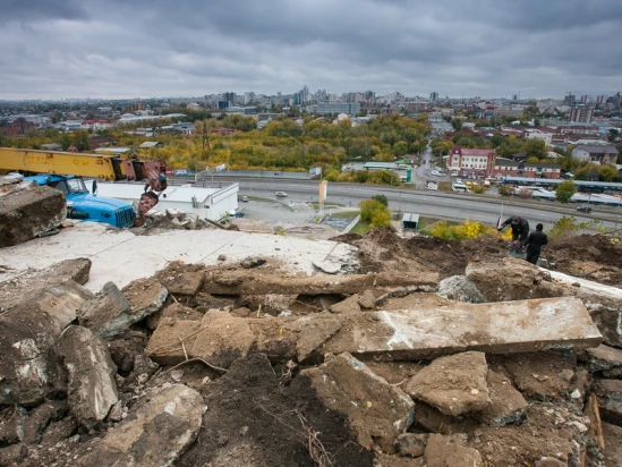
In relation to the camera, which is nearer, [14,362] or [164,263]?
[14,362]

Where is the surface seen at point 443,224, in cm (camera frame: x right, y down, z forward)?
(793, -51, 2241)

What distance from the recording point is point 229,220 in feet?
58.9

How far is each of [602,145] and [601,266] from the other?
67.1m

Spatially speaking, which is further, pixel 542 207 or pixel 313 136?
pixel 313 136

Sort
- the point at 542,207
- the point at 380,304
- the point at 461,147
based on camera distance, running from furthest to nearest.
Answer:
1. the point at 461,147
2. the point at 542,207
3. the point at 380,304

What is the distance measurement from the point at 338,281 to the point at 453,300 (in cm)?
133

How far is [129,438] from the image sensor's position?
248 centimetres

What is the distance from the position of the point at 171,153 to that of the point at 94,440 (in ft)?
154

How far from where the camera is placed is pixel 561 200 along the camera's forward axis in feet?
105

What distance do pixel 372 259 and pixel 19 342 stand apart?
15.2 ft

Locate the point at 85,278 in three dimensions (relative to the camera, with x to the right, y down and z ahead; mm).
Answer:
(-3104, 615, 5160)

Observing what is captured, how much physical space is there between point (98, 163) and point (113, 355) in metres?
6.13

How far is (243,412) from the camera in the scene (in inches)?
109

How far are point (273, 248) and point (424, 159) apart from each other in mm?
57075

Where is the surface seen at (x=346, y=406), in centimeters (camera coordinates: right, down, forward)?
(25, 125, 272)

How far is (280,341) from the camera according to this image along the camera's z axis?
3.39 metres

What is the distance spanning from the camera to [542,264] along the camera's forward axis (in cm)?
694

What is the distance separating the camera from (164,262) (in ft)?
19.4

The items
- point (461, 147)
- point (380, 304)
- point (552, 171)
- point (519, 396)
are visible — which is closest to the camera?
point (519, 396)

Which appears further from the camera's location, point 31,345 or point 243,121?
point 243,121

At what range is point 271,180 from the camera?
3800 centimetres

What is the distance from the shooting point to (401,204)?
29.8 meters
